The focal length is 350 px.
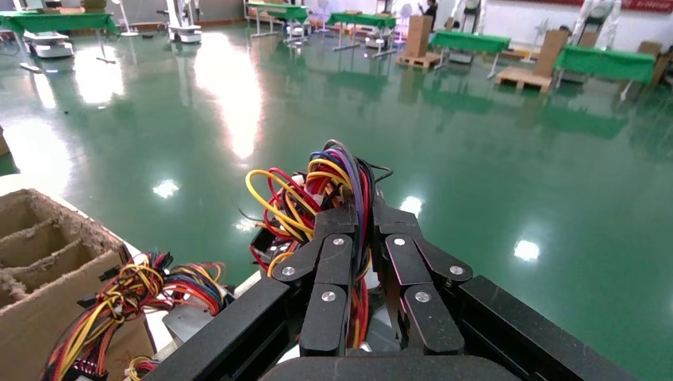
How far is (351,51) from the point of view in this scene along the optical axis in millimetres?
6961

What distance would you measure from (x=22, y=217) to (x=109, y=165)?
2342 millimetres

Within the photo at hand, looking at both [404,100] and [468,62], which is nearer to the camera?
[404,100]

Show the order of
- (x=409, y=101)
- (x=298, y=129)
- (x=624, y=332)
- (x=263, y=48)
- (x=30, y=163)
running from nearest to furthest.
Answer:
(x=624, y=332) < (x=30, y=163) < (x=298, y=129) < (x=409, y=101) < (x=263, y=48)

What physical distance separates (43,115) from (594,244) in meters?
4.667

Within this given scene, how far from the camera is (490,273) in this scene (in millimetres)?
1931

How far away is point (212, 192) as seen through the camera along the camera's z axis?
2.386 meters

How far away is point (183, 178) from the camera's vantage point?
249.6cm

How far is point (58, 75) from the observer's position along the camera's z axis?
4.267 metres

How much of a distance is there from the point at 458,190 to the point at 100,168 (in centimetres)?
267.3

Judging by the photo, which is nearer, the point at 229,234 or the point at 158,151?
the point at 229,234

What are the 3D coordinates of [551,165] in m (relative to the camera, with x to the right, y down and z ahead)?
(1.951, -0.264, 3.151)

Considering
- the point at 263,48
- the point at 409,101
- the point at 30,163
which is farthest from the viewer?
the point at 263,48

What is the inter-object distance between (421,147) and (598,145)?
204.2cm

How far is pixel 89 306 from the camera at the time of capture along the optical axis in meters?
0.334

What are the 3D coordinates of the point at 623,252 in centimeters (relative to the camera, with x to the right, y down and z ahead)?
(180.8, 36.8, 217.9)

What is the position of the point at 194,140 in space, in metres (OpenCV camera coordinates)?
(-1.274, -0.476, 3.032)

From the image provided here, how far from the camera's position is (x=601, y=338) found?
1.627 metres

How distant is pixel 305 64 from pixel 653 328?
5.338 metres

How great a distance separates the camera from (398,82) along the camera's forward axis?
5.271m

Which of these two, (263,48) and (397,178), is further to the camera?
(263,48)

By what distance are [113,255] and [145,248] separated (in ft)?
5.364

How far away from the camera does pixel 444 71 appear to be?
6.057m
